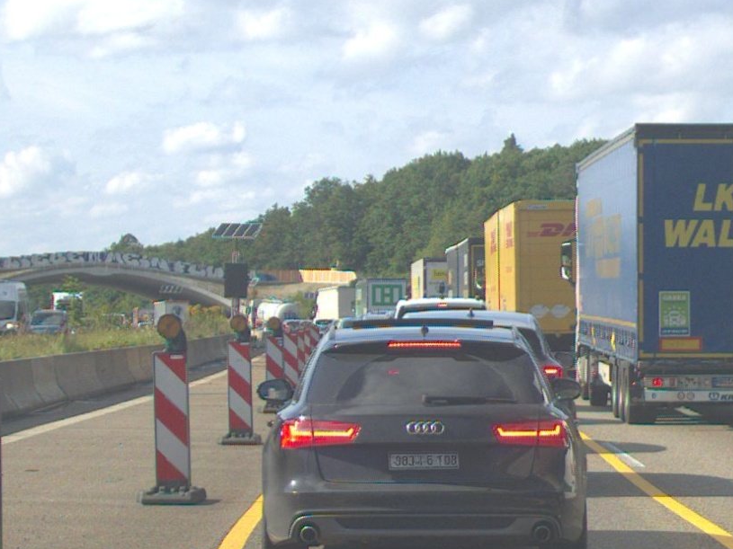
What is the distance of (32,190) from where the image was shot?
14.7 m

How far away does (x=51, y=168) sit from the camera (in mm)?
14646

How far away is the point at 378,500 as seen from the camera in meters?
16.7

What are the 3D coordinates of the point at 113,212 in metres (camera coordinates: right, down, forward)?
(-1.21, -0.29, 14.84)

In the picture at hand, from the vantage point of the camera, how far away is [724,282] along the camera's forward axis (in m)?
40.2

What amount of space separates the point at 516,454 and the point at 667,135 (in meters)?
23.6

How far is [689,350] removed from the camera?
4021cm

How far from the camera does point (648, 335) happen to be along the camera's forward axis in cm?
4238

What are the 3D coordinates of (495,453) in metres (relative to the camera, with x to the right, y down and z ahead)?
(0.69, 0.96, 16.59)

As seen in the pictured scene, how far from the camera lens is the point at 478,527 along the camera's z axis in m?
16.6

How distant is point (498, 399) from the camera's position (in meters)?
17.4

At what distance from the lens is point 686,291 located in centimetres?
4011

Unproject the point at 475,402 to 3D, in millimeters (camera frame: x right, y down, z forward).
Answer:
(594, 695, 16791)

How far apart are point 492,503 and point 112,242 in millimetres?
2882
